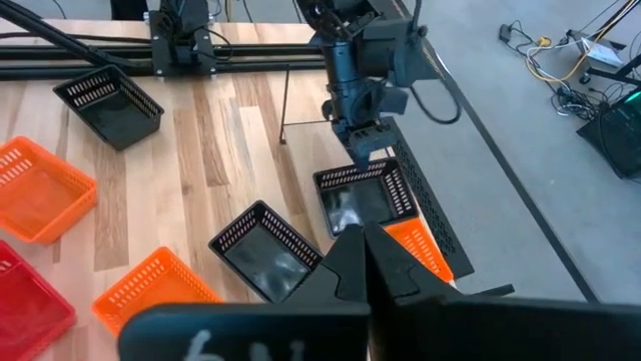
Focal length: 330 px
Query: Compute the norm of the vector from the surface at (485, 18) to the surface at (84, 93).
Result: 334.6 cm
Query: How far is the surface at (121, 163) from me, looking through this camera?
Result: 57.6 cm
Query: Could you estimate how far the surface at (279, 83) is from the camera?
Result: 76.8 cm
